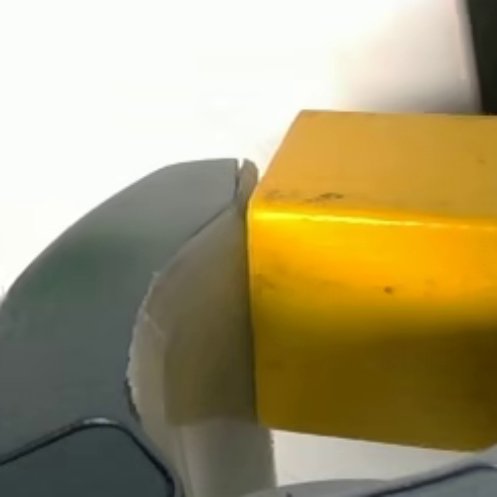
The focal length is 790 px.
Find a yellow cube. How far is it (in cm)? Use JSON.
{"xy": [402, 287], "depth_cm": 10.6}
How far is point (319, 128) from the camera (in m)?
0.130
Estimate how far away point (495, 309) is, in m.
0.105
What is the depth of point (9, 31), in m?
0.234
